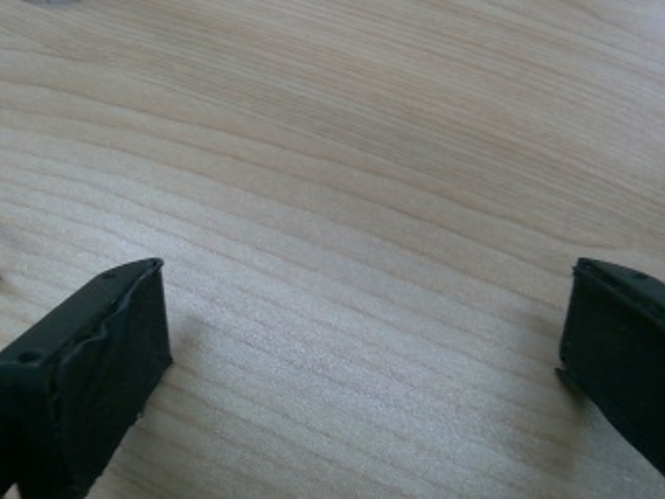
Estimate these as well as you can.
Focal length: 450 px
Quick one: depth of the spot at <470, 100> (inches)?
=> 5.3 inches
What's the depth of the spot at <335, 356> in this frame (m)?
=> 0.099 metres
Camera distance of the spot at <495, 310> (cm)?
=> 10.5 centimetres
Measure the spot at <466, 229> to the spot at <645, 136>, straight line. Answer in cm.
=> 6.4 centimetres
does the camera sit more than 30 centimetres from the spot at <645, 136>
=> no
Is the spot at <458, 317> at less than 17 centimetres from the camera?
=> yes
